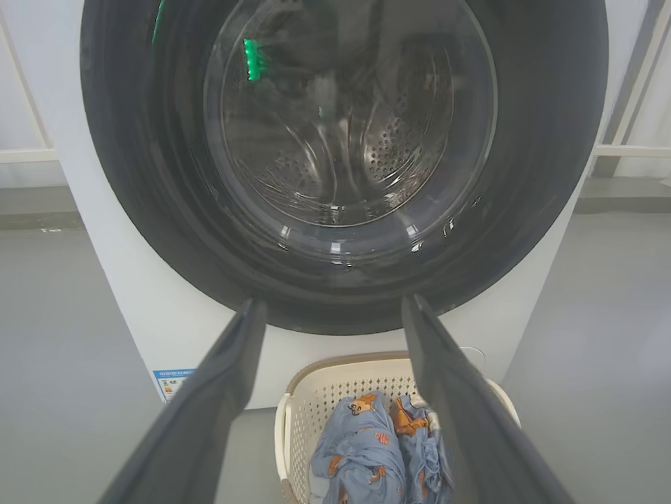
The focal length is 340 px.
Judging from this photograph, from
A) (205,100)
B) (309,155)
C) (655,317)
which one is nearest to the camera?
(205,100)

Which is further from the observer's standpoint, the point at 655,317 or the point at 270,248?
the point at 655,317

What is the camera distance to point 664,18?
0.98 meters

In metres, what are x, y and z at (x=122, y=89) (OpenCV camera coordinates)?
(-0.173, -0.132, 0.273)

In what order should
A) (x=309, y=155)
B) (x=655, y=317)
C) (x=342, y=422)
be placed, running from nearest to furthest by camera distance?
(x=309, y=155), (x=342, y=422), (x=655, y=317)

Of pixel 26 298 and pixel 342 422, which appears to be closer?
pixel 342 422

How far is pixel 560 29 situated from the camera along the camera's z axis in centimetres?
26.3

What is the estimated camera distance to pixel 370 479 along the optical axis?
0.40 metres

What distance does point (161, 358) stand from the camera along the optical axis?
45.7 cm

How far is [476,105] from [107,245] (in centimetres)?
41.0

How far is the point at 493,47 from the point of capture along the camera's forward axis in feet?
0.95

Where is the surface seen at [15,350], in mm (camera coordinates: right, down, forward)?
(-625, 192, 659)

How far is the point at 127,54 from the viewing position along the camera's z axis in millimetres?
260

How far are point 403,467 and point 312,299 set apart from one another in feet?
0.78

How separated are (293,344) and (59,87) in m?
0.37

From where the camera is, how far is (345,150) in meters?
0.39

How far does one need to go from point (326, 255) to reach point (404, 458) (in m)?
0.29

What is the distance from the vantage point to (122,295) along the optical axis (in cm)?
39.9

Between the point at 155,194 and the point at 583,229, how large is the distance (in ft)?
4.18

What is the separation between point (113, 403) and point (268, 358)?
0.30 m

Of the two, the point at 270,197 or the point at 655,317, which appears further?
the point at 655,317

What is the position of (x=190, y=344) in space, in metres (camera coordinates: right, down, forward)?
(-0.188, 0.120, 0.449)

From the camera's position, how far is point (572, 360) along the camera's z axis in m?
0.65
